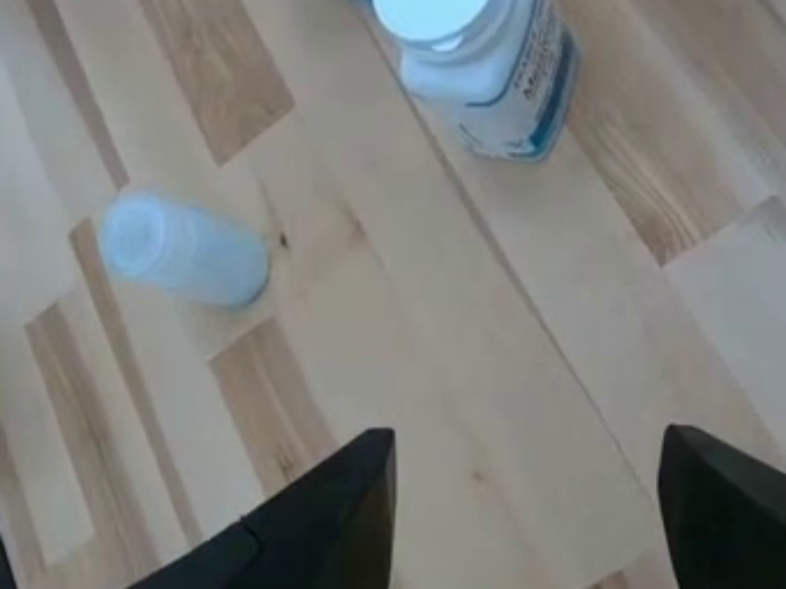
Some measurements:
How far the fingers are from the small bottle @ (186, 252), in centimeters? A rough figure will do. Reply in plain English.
The distance from the fingertips to the small bottle @ (186, 252) is 20 cm.
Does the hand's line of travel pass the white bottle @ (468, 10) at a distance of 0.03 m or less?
no
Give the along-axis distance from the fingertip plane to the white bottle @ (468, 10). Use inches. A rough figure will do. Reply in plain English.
The axial distance from the jaws to the white bottle @ (468, 10) is 5 in.
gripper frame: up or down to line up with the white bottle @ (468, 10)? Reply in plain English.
To aim directly at the white bottle @ (468, 10), the end effector must shift, in its own frame, up.
